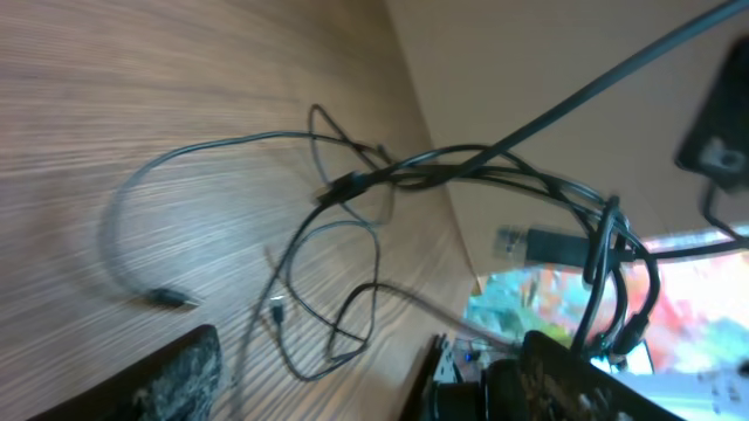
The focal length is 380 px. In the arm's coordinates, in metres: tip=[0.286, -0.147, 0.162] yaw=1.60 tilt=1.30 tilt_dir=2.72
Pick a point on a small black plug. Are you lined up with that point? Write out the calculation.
Small black plug: at (165, 297)
Going straight down, the gripper lands at: (43, 395)
Error right in the picture ~ 0.041 m
Error up in the picture ~ 0.061 m
Picture right, in the arm's axes = (cos(yaw), sin(yaw)) = (cos(1.60), sin(1.60)) = (-0.029, 1.000)
Picture up, in the arm's axes = (-sin(yaw), cos(yaw)) = (-1.000, -0.029)
Move = error right * picture right + error up * picture up = 0.041 * (-0.029, 1.000) + 0.061 * (-1.000, -0.029) = (-0.062, 0.039) m
New position = tip + move = (0.286, -0.147) + (-0.062, 0.039) = (0.224, -0.108) m
Length of the move = sqrt((-0.062)**2 + 0.039**2) = 0.073 m
Lined up (within 0.02 m)? 0.073 >= 0.02, so no
